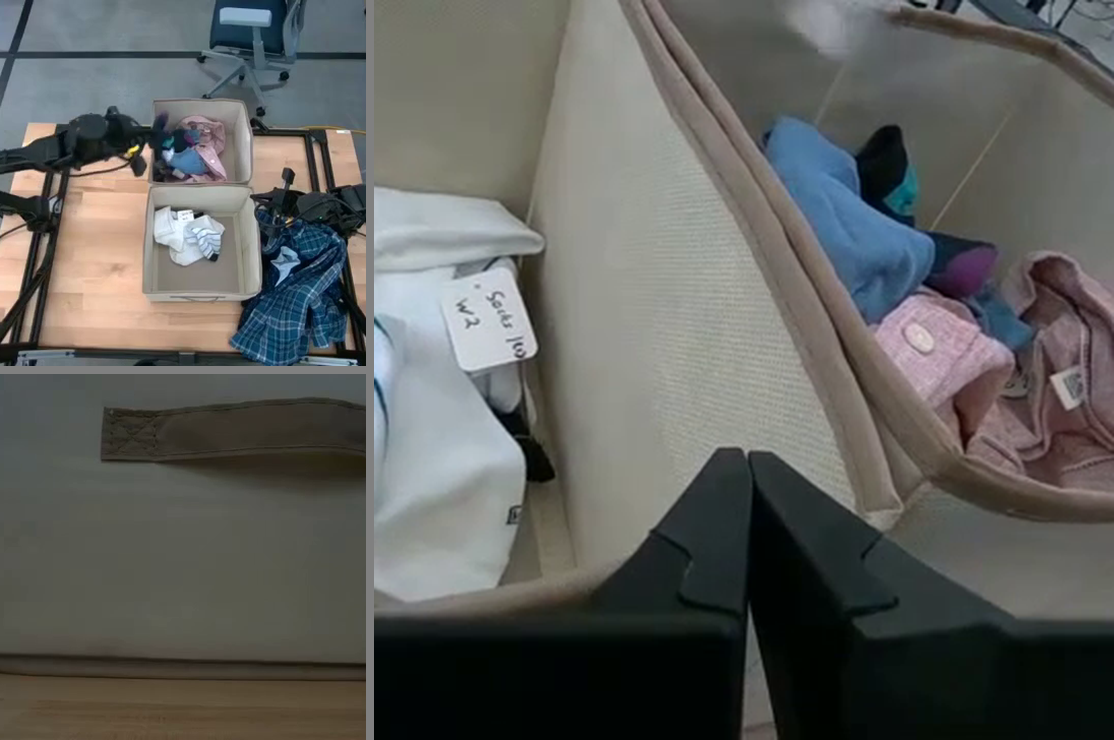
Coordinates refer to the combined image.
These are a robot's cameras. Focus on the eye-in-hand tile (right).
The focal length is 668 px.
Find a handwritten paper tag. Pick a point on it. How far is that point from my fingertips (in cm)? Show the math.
Where the fingertips would meet: pixel (751, 485), depth ≈ 10.9 cm
Handwritten paper tag: pixel (486, 311), depth ≈ 31.6 cm
Forward = object depth - fingertip depth = 31.6 - 10.9 = 20.7 cm
Right of the fingertips ≈ -10.6 cm
Down from the fingertips ≈ -4.7 cm
Straight-line distance = √(forward² + right² + down²) = √(20.7² + (-10.6)² + (-4.7)²) = 23.7 cm
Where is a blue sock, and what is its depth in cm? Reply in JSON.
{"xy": [854, 217], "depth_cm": 31.6}
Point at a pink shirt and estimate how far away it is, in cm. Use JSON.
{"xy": [1098, 381], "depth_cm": 36.2}
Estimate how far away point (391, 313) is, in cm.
30.3
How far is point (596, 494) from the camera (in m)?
0.275
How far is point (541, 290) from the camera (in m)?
0.359
